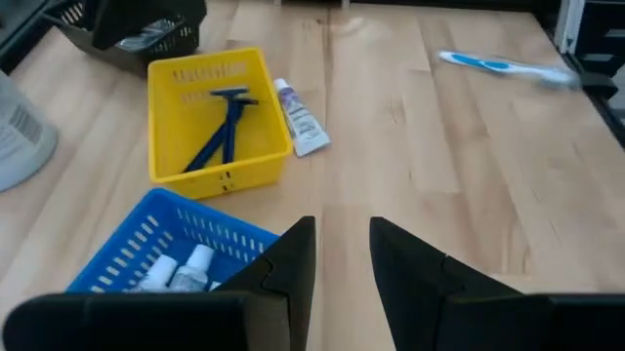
(1) Checking: how far is the spot at pixel (422, 65) from the spot at pixel (88, 214), in cm? Roughly is fine.
Solution: 42 cm.
(2) What depth does the camera see the spot at pixel (545, 129) at, in cm? Roughly is fine.
Solution: 36 cm.
(3) how far is it the spot at pixel (187, 88) to the spot at pixel (412, 216)
Measure in cm. Roughly is fine.
Solution: 27 cm.
(4) Where along the depth axis is the spot at pixel (187, 88), counting from the camera, in cm? Roughly is fine.
Solution: 34 cm.
(5) closer to camera: the spot at pixel (422, 65) or the spot at pixel (562, 164)?
Solution: The spot at pixel (562, 164).
(6) Depth ordering question: the spot at pixel (412, 216) in front of the spot at pixel (252, 270) relative to the camera? Reply YES or NO.
Solution: NO.
(7) 10 cm — is the spot at pixel (88, 214) closer than that to the camera? Reply YES or NO.
Solution: NO.
(8) Can you estimate how far the spot at pixel (562, 164) is from the spot at pixel (545, 129), in cm? Roughly is fine.
Solution: 5 cm.
